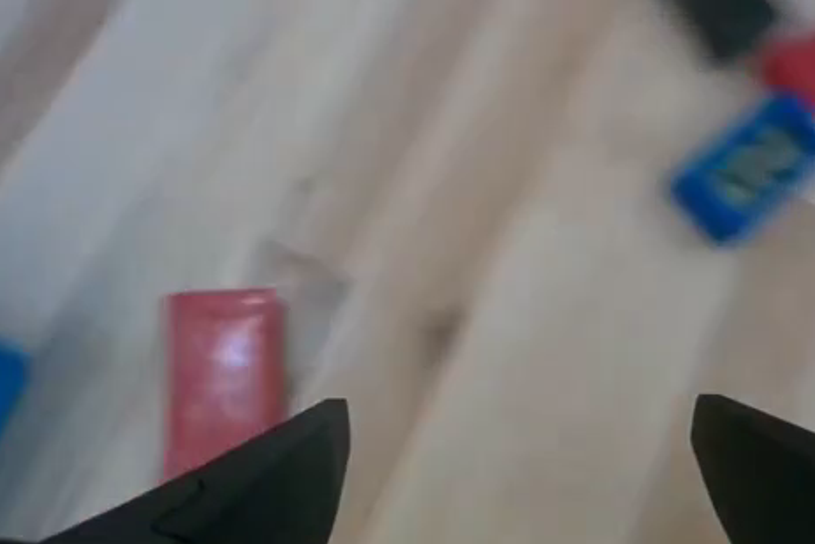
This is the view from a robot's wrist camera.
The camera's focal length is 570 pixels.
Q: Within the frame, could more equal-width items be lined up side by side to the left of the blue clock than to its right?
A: yes
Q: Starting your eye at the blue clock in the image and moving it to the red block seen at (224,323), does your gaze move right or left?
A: left
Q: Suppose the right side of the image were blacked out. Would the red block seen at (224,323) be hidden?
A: no
